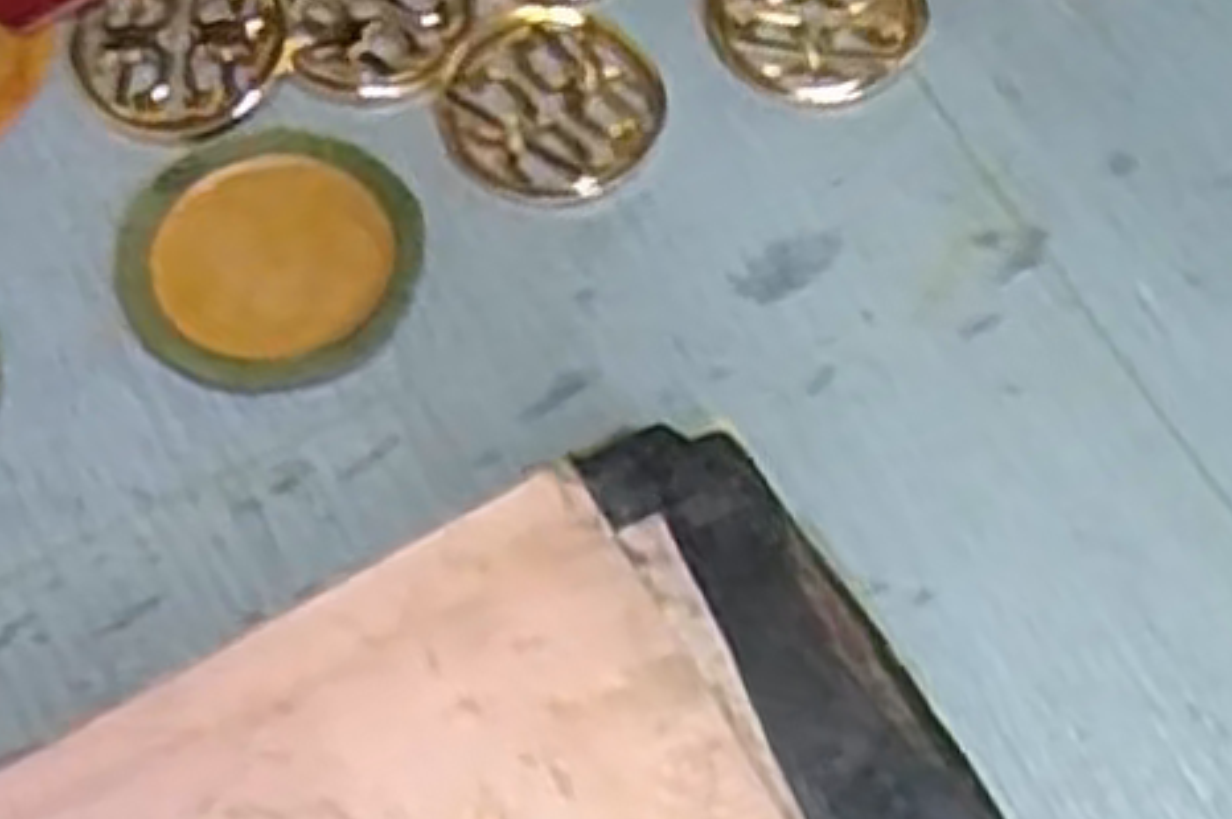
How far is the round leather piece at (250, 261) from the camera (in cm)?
37.0
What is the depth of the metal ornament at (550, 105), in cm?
39.1
